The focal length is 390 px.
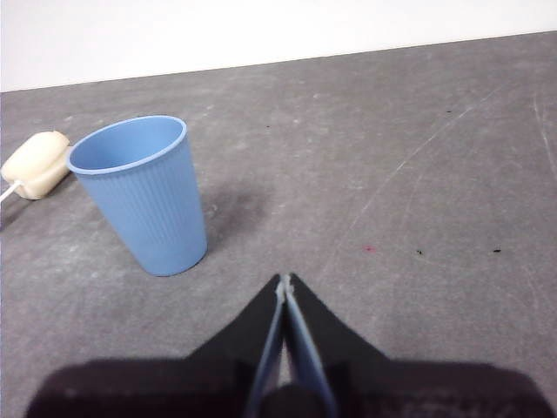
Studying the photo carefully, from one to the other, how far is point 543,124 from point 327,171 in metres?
0.23

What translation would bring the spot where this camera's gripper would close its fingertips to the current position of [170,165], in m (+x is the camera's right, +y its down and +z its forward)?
(-0.077, -0.054, 0.130)

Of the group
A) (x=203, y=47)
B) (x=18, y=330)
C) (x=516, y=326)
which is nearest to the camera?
(x=516, y=326)

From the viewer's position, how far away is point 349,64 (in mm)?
665

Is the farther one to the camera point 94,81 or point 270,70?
point 94,81

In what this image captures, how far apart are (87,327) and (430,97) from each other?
453 millimetres

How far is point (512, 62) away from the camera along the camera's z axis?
55.1cm

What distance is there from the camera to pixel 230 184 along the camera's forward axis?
411 millimetres

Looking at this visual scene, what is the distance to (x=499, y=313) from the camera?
0.782 feet

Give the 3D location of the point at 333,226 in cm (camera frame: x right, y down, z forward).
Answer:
(4.1, 1.6, 32.9)

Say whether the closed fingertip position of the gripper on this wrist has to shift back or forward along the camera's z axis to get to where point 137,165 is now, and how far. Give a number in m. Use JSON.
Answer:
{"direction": "forward", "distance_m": 0.109}

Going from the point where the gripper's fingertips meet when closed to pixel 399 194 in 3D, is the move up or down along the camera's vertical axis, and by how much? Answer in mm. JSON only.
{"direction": "up", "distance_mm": 38}

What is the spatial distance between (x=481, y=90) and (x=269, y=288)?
0.49 metres

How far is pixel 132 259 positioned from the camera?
13.18 inches

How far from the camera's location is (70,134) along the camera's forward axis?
59.9 centimetres

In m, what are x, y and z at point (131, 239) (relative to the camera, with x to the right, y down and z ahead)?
(-0.110, 0.023, 0.282)

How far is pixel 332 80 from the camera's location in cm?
61.5

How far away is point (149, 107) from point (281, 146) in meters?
0.30

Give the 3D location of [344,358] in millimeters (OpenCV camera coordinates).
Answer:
(12, 30, 79)

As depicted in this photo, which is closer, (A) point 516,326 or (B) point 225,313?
(A) point 516,326

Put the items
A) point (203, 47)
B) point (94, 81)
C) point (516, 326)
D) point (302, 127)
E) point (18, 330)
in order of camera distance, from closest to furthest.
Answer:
point (516, 326) < point (18, 330) < point (302, 127) < point (203, 47) < point (94, 81)

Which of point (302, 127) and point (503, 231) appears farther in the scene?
point (302, 127)

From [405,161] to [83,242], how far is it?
0.32m

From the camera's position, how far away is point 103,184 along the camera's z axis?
24.1 cm

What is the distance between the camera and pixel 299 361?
0.321 feet

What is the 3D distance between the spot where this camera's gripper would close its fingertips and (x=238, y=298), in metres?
0.16

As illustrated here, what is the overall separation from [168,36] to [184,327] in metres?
0.64
